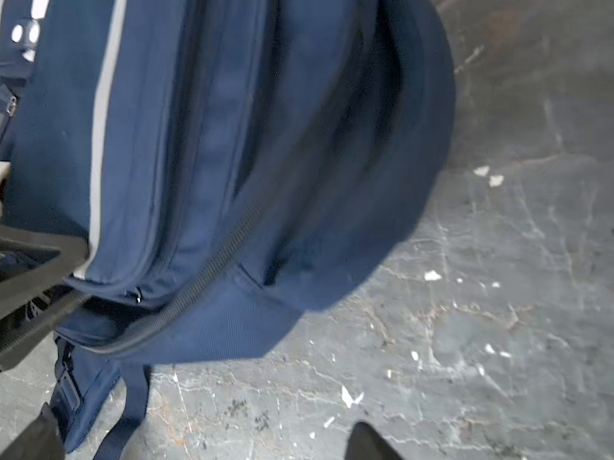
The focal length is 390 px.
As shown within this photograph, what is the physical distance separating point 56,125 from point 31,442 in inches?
6.14

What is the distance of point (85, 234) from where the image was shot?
0.547 feet

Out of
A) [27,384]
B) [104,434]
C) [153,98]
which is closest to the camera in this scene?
[153,98]

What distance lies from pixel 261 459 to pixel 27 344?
0.153 m

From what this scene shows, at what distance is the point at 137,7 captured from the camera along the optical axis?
14.9cm

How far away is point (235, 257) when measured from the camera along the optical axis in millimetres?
166

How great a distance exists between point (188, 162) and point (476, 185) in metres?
0.145

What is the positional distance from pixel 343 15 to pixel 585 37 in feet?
0.405

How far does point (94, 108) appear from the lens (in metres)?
0.166

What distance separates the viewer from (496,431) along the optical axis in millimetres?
204

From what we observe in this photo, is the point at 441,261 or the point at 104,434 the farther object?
the point at 104,434

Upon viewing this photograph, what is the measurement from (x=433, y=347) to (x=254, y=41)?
0.161m

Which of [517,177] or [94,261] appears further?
[517,177]

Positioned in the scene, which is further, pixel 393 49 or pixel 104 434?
pixel 104 434

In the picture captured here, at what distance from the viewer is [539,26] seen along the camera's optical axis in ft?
0.723

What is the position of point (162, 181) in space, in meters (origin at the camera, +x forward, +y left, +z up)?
(0.149, 0.059, 0.019)

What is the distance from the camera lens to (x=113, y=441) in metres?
0.282

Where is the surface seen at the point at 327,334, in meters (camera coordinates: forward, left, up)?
(0.239, -0.009, -0.056)

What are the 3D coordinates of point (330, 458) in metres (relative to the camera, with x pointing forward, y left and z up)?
(0.230, -0.010, -0.117)

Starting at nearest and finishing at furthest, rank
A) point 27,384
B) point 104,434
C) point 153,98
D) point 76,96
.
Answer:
point 153,98
point 76,96
point 104,434
point 27,384

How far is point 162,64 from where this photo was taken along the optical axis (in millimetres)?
145

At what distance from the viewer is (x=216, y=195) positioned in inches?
6.16

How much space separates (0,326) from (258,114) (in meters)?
0.171
